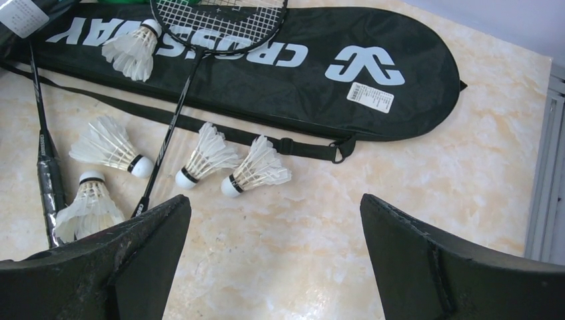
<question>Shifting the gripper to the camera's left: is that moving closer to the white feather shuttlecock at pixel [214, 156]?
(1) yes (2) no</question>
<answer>(1)</answer>
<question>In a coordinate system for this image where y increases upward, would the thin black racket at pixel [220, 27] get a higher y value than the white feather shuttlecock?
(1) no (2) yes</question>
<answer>(2)</answer>
